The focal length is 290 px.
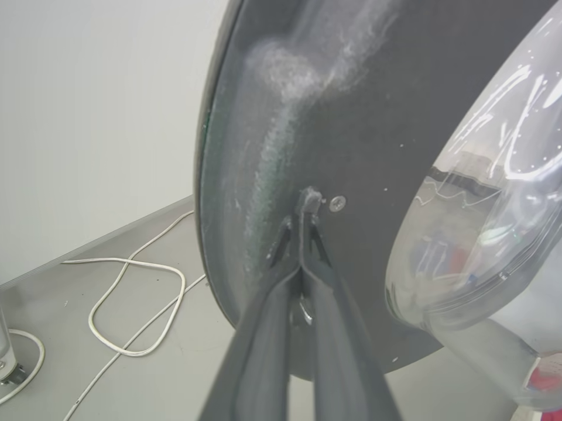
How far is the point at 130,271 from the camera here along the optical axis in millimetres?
822

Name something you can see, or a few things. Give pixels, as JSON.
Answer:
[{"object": "clear glass bowl window", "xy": [526, 205]}]

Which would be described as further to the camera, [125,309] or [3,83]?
[125,309]

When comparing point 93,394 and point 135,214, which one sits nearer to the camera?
point 93,394

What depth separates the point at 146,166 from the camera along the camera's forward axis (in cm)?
83.7

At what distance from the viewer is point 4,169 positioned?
635mm

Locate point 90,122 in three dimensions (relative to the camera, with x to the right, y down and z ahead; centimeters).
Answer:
(-44.3, -20.6, 70.0)

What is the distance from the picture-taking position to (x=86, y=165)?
739 millimetres

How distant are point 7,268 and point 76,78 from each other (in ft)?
1.58

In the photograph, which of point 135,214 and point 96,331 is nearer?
point 96,331

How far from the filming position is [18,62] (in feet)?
1.86

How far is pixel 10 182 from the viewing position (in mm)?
654

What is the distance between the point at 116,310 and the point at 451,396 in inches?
29.44

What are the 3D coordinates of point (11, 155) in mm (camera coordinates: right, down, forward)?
(-564, -116, 633)

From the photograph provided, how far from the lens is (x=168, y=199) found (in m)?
0.94

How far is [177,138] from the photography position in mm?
859

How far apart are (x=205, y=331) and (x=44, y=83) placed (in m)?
0.62

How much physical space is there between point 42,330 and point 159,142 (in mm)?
527
